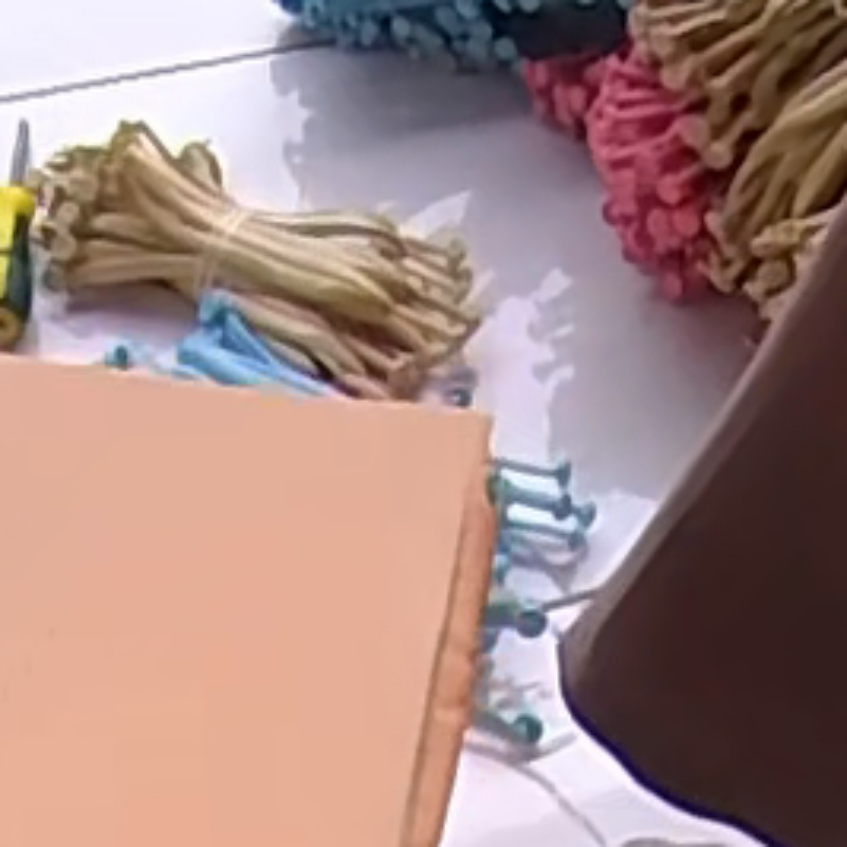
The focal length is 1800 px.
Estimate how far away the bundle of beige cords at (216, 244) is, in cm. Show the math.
Edges: (39, 183), (473, 336)
Actual size ≈ 21.7 cm
Apparent size = √((473 − 39)² + (336 − 183)²) = 460 px
Depth = focal length × actual size / apparent size = 1800 × 21.7 / 460 = 84.9 cm
